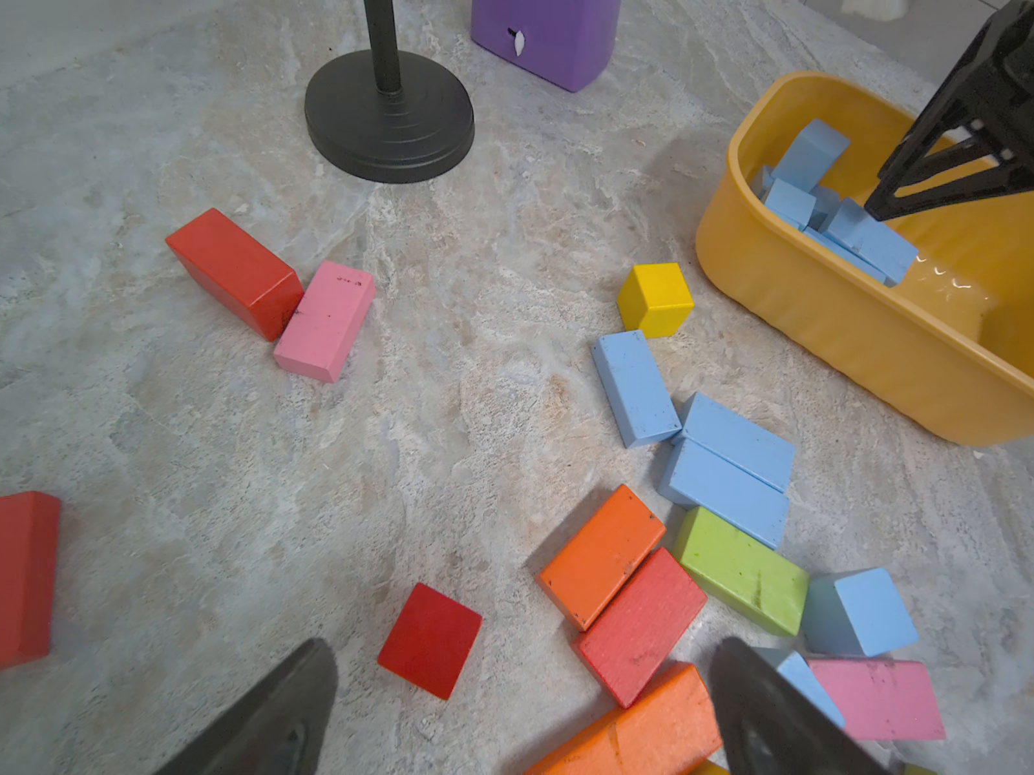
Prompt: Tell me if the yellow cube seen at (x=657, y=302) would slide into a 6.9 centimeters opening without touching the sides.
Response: Yep.

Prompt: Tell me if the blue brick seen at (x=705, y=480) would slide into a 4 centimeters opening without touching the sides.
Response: Yep.

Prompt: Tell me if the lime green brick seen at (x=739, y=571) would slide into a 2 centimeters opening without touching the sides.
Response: Nope.

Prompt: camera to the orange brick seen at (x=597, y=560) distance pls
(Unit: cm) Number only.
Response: 19.0

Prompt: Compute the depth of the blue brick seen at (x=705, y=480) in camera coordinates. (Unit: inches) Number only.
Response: 8.4

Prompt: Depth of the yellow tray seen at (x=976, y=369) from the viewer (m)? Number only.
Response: 0.212

